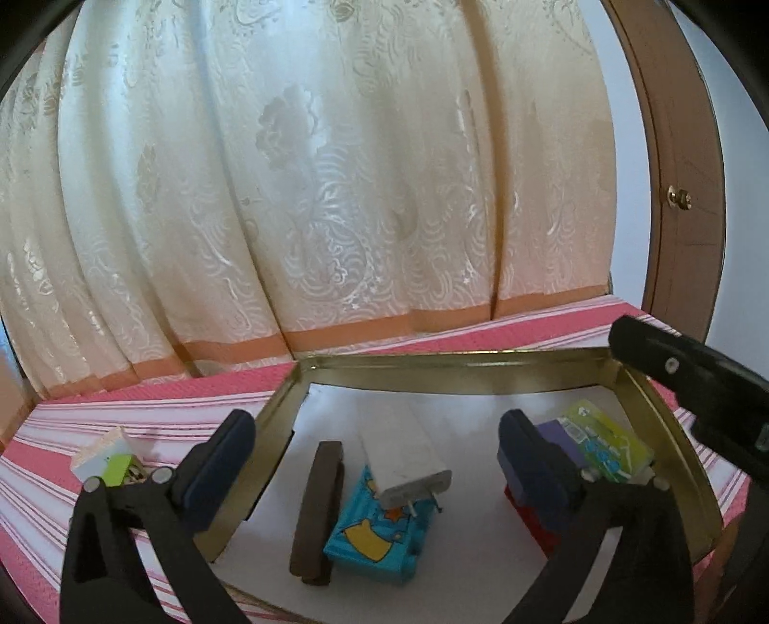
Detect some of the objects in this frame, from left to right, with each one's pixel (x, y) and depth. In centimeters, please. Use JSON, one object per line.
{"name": "dark brown stapler", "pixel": [319, 512], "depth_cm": 13.8}
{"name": "blue cartoon box", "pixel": [367, 539], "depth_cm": 11.5}
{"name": "white power adapter", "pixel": [405, 466], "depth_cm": 13.3}
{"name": "gold-rimmed tray", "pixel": [515, 372], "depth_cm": 22.6}

